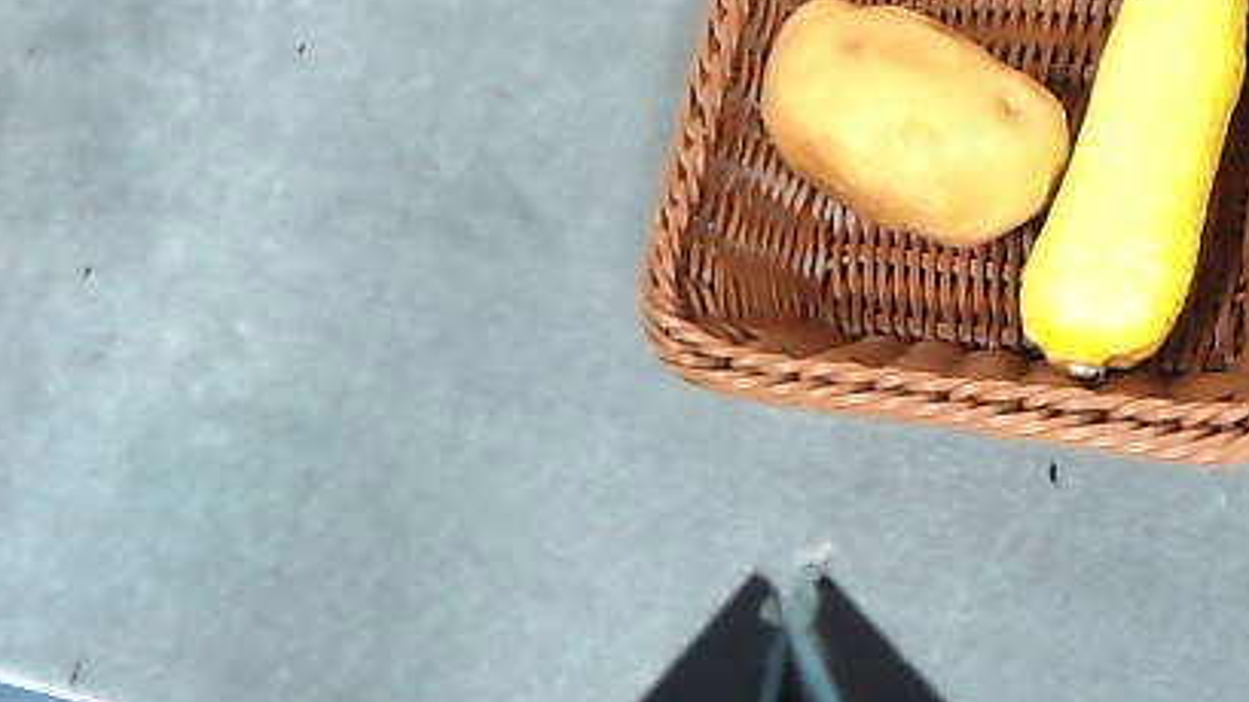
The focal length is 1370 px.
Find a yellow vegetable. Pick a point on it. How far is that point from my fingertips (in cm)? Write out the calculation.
Where the fingertips would meet: at (804, 602), depth ≈ 13.4 cm
Yellow vegetable: at (1103, 288), depth ≈ 35.7 cm
Ahead = object depth - fingertip depth = 35.7 - 13.4 = 22.3 cm
Right of the fingertips ≈ 7.7 cm
Down from the fingertips ≈ -3.9 cm
Straight-line distance = √(ahead² + right² + down²) = √(22.3² + 7.7² + (-3.9)²) = 23.9 cm
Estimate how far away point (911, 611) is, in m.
0.401
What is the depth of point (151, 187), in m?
0.549
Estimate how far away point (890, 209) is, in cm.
38.3
